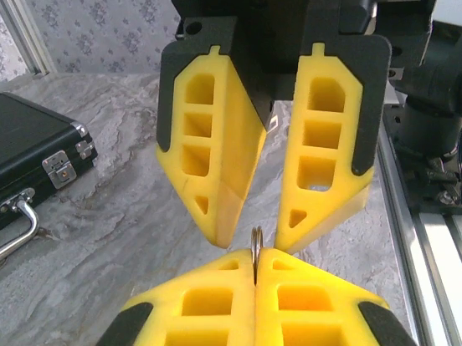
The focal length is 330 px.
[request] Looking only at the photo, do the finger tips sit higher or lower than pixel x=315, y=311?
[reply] higher
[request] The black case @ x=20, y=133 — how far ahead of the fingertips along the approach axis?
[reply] 27.6 cm
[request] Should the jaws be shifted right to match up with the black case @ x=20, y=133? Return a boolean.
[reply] false
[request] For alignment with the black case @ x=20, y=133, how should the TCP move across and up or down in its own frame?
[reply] left by 27.0 cm; down by 7.8 cm
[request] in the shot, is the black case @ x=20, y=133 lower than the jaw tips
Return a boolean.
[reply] false
